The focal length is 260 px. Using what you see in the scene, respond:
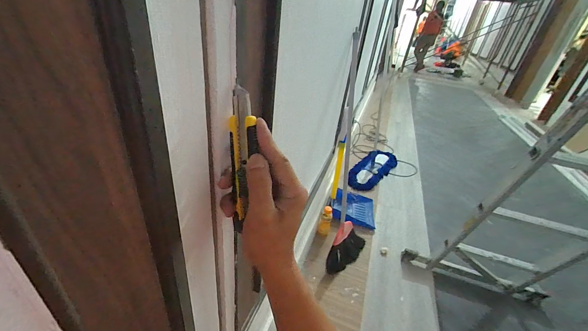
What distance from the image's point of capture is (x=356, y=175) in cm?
211.4

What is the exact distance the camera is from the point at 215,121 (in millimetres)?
264

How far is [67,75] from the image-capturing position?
127 millimetres

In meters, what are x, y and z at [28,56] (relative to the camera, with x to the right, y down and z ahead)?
(-0.114, -0.047, 0.111)

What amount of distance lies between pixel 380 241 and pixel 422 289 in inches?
12.15

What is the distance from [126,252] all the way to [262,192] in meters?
0.12

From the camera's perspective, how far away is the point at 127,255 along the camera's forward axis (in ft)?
0.65

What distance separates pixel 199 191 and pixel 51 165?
0.14 metres

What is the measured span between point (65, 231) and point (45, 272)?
2.6 cm

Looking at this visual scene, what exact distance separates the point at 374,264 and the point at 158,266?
1282 millimetres

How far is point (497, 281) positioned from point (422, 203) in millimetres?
692

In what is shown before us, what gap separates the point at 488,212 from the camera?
944 millimetres

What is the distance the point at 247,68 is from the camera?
0.31 metres

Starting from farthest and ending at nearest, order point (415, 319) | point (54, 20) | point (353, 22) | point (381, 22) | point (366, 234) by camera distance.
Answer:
point (381, 22) → point (366, 234) → point (415, 319) → point (353, 22) → point (54, 20)

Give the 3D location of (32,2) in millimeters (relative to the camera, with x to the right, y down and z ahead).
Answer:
(-109, -68, 108)

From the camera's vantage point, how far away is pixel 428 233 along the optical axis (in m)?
1.56

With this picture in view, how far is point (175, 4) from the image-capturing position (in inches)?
6.86

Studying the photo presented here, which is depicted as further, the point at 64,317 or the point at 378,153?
the point at 378,153

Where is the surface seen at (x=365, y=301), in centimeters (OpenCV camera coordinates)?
(31.9, 60.2, 115.1)

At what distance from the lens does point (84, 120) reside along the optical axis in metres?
0.14

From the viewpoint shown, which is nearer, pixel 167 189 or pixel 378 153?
pixel 167 189

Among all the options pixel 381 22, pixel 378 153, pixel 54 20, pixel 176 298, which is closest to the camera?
pixel 54 20
